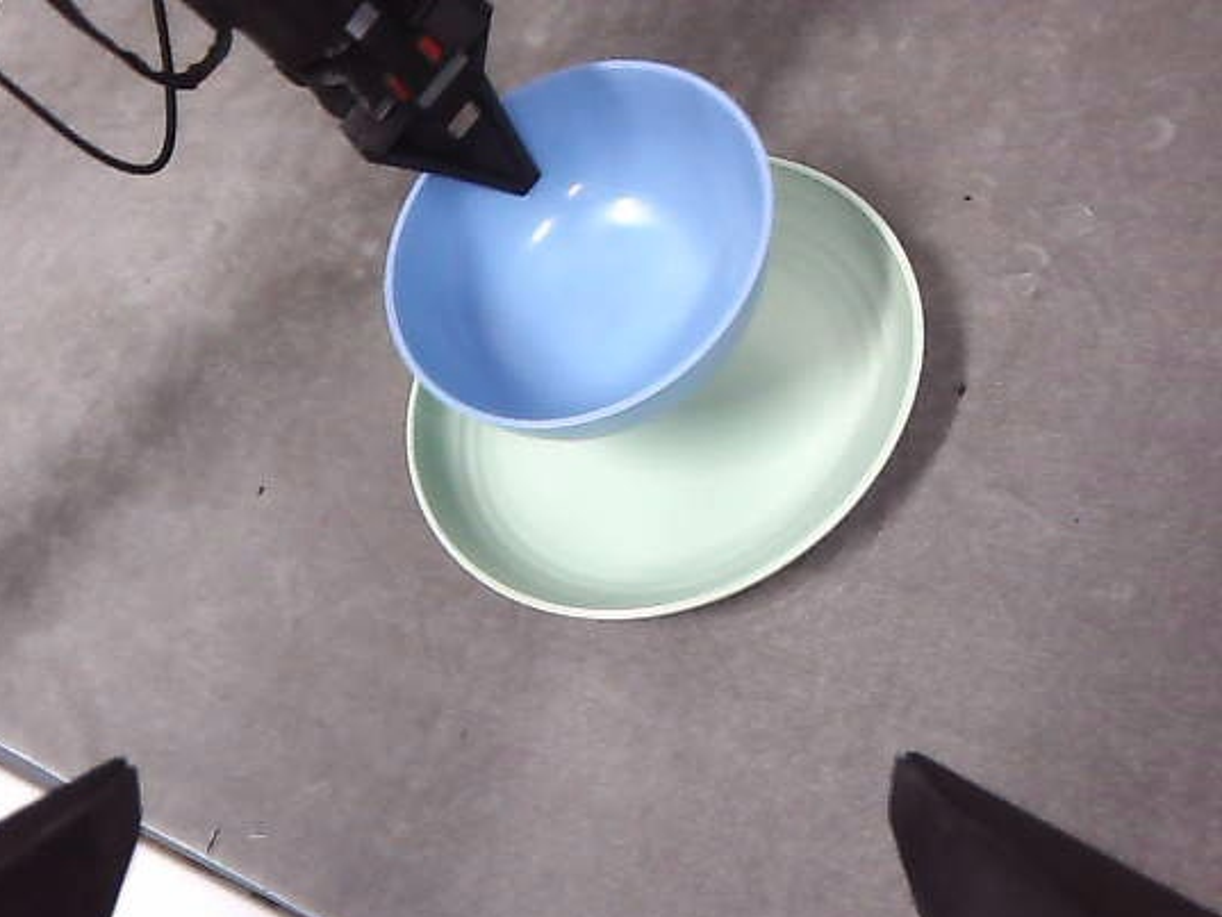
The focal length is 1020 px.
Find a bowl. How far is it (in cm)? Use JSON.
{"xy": [570, 308], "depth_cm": 40.2}
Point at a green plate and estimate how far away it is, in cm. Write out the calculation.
Pixel: (661, 517)
Edges: (461, 563), (914, 278)
Apparent span = √((914 - 461)² + (563 - 278)²) = 535 px
Real span ≈ 18.6 cm
Depth = focal length · real span / apparent span = 1020 · 18.6 / 535 = 35.5 cm
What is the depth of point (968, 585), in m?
0.330
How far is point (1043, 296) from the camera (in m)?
0.358
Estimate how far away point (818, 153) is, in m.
0.421
